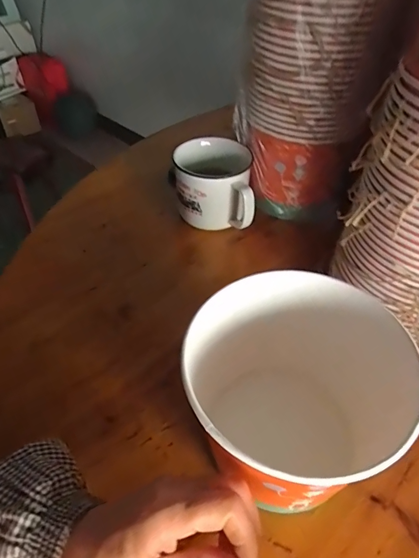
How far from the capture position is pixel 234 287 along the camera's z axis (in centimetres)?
31.7

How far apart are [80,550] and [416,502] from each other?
0.271 metres

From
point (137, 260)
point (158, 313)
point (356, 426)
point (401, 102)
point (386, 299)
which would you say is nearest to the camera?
point (401, 102)

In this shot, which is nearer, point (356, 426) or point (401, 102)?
point (401, 102)

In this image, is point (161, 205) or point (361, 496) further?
point (161, 205)

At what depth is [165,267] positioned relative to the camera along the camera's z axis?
53.0 centimetres

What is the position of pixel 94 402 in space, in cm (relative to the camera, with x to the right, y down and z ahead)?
(-11.4, 12.2, 39.1)

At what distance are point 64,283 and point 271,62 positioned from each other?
1.172ft

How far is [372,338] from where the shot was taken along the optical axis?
33.0 centimetres

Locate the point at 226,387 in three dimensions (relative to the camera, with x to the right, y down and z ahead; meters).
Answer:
(0.017, 0.106, 0.384)

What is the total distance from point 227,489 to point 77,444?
0.189 meters

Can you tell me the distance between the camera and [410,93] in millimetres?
297

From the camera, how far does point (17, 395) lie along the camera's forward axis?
40.0 cm

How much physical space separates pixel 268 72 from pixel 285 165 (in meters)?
0.115

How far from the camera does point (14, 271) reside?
0.519 metres

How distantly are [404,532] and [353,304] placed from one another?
0.612ft

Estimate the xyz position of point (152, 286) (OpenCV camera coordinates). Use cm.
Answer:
(-7.1, 0.9, 49.4)

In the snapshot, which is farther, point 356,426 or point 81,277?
point 81,277

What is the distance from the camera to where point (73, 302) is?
0.478 meters

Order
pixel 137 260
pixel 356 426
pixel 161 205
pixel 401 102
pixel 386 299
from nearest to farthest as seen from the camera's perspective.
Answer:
pixel 401 102, pixel 356 426, pixel 386 299, pixel 137 260, pixel 161 205

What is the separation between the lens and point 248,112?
1.671ft

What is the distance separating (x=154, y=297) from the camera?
18.99 inches

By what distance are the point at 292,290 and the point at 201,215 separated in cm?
25.5
